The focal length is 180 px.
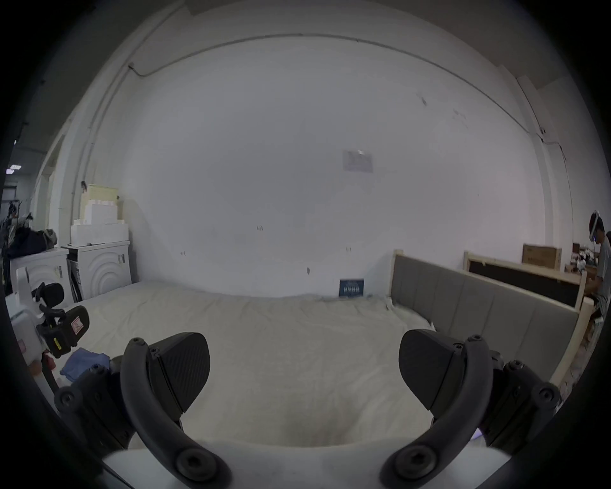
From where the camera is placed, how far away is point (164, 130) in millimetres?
1117

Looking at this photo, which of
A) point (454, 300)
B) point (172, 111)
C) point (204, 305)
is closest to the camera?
point (454, 300)

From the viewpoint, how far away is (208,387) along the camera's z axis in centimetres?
36.2

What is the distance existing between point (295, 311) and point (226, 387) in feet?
1.924

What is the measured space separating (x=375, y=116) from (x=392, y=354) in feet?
5.121

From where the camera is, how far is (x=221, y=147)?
1147 mm

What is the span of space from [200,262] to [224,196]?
0.516 metres

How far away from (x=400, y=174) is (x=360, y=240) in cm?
60.0

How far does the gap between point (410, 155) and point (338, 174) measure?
0.634 metres

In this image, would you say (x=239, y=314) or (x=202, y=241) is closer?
(x=239, y=314)

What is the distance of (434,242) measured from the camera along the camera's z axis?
3.971ft

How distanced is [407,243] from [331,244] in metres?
0.582

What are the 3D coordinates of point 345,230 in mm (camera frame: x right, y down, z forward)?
(271, -98, 1204)

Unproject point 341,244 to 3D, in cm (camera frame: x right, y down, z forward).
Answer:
(24.1, -0.5, 121.0)

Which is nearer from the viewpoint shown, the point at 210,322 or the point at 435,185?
the point at 210,322

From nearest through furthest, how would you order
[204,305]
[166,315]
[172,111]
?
[166,315] < [204,305] < [172,111]

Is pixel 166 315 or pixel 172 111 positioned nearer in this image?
pixel 166 315

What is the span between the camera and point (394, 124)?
1.136m

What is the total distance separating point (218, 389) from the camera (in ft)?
1.204

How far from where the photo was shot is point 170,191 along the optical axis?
1.166m

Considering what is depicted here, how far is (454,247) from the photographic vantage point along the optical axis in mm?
1216

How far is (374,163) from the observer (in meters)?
1.169

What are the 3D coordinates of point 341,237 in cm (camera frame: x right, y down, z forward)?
(24.3, -5.3, 120.7)
